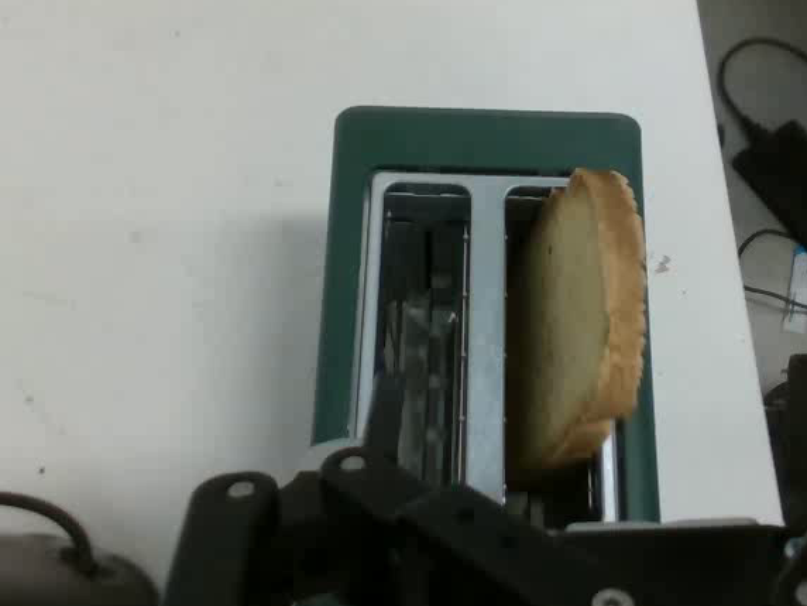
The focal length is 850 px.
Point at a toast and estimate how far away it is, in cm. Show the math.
Pixel: (586, 317)
Endpoints: (575, 170), (575, 462)
Size in the image = 462 − 170 = 292 px
Real size ≈ 10.6 cm
Depth = focal length × real size ÷ size in the image = 850 × 10.6 ÷ 292 = 30.9 cm
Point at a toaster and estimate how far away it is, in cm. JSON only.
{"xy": [480, 134], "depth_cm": 34.9}
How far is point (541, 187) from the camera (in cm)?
34.2
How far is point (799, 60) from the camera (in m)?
1.272
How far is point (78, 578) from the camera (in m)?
0.360
